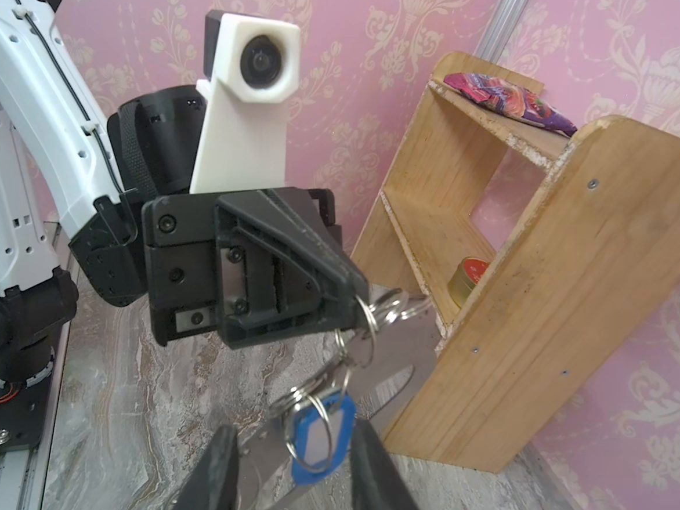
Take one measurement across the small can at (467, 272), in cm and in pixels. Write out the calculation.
Real size ≈ 6.5 cm
Opposite edges: (452, 298), (477, 258)
Size in pixels = √((477 - 452)² + (298 - 258)²) = 47 px
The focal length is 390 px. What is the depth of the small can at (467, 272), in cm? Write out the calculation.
Depth = focal length · real size / size in pixels = 390 · 6.5 / 47 = 53.9 cm
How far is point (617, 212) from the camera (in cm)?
38.3
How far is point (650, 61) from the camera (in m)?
0.582
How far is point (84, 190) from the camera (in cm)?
28.0
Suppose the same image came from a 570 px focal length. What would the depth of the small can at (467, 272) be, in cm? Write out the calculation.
Depth = focal length · real size / size in pixels = 570 · 6.5 / 47 = 78.8 cm
